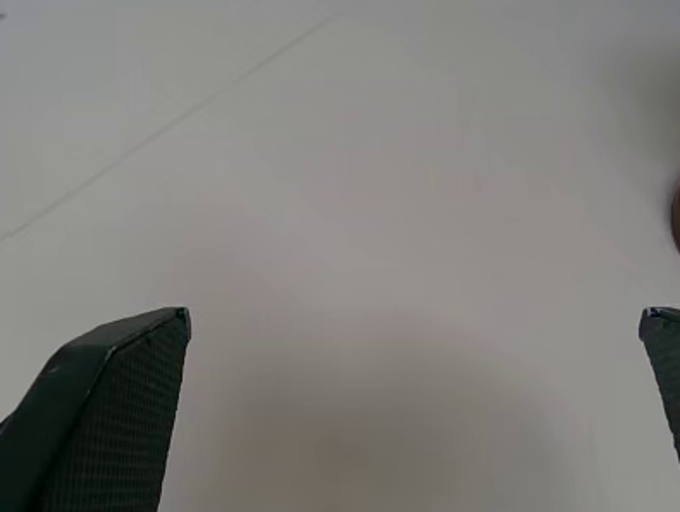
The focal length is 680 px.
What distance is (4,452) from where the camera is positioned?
0.063 meters

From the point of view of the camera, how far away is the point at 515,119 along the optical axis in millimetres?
295

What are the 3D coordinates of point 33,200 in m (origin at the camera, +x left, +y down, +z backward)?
(0.123, -0.022, -0.272)

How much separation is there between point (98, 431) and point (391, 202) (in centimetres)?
20.1

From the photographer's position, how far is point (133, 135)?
0.978ft

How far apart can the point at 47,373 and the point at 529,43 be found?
31.4cm

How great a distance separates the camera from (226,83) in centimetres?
32.2

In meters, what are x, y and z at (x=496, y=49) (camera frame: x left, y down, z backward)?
(-0.077, -0.101, -0.334)

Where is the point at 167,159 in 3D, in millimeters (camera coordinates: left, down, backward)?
(72, -41, -286)

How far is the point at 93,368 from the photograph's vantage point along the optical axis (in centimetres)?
7.3

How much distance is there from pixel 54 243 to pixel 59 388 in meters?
0.202

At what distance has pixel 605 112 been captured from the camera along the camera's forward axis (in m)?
0.297

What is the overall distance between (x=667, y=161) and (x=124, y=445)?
261 millimetres

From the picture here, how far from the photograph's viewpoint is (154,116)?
0.307m

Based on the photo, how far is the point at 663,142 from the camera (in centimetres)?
28.3

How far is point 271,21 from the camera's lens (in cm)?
35.9

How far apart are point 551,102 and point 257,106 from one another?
0.433ft
